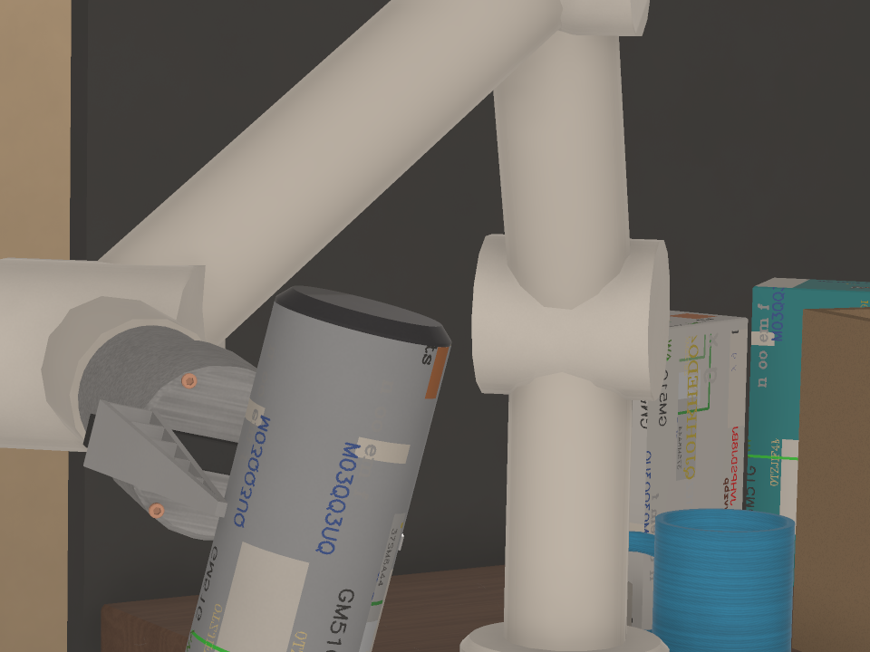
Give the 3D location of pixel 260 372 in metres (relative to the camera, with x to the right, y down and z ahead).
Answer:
(-0.050, 0.013, 0.884)

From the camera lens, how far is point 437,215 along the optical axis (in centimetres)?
168.9

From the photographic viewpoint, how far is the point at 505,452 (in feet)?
5.674

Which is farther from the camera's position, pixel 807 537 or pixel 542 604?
pixel 807 537

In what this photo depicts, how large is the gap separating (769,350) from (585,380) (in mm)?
365

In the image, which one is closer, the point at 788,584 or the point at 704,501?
the point at 788,584

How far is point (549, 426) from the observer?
1.337 meters

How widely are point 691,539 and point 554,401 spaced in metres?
0.114

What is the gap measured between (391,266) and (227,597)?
2.641ft

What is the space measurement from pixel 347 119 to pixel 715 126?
645mm

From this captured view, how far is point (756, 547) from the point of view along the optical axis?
55.10 inches

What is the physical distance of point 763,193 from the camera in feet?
5.934

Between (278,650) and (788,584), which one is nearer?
(278,650)

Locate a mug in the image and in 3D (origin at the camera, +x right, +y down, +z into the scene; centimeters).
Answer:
(720, 580), at (13.1, 11.6, 139.9)

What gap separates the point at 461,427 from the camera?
171.2cm

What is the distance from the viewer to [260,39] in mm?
1619

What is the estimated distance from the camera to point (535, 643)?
1.349 metres

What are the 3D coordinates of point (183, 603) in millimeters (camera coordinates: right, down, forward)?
(-132, 146, 1609)
